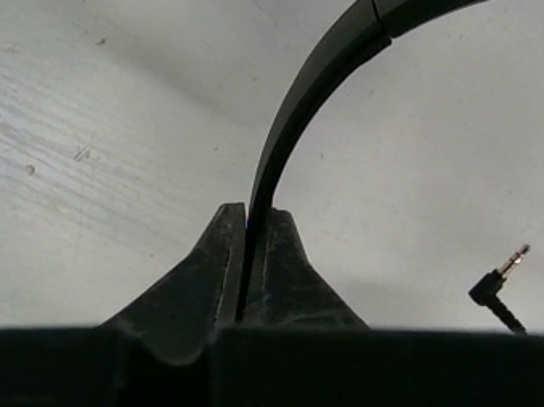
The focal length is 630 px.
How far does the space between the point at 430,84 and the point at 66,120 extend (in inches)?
7.14

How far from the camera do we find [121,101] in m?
0.25

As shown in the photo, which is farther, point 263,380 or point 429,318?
point 429,318

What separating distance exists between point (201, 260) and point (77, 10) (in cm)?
15.0

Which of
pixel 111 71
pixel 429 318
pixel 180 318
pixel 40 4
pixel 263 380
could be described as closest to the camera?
pixel 263 380

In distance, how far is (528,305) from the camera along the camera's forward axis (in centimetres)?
45.9

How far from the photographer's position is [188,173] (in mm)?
275

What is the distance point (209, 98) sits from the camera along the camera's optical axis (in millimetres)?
263

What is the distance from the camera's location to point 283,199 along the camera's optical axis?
0.31m

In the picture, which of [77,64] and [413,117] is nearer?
[77,64]

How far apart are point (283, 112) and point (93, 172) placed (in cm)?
15.1

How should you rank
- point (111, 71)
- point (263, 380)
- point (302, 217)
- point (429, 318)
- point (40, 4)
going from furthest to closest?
point (429, 318) > point (302, 217) > point (111, 71) > point (40, 4) > point (263, 380)

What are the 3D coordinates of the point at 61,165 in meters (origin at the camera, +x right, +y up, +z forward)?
(-0.082, 0.015, 0.246)

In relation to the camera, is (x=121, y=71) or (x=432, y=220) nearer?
(x=121, y=71)

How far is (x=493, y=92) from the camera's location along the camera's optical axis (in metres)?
0.34

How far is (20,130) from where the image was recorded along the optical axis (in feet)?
0.76

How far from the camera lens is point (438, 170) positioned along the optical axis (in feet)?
1.15

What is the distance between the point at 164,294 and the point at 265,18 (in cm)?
18.9

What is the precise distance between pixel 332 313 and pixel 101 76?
18.0 centimetres

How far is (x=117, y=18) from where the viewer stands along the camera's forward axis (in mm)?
230

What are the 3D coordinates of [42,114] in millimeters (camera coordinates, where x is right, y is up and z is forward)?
(-85, 33, 234)

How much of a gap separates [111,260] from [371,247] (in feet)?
0.48

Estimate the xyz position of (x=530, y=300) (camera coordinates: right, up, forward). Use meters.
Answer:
(0.187, -0.070, 0.457)
